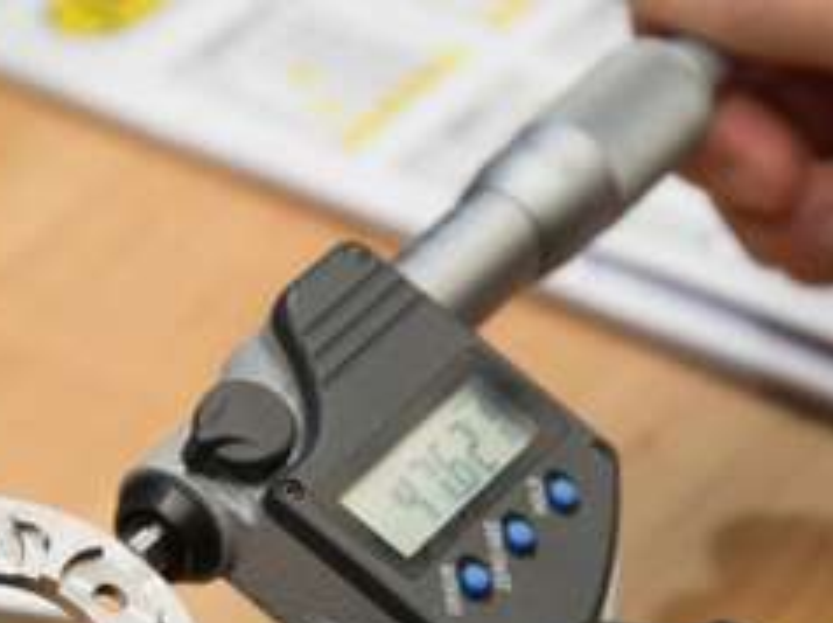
Looking through the camera, the micrometer display screen is about 41.6 cm away.
Along its longest axis, the micrometer display screen measures 2.1 cm.
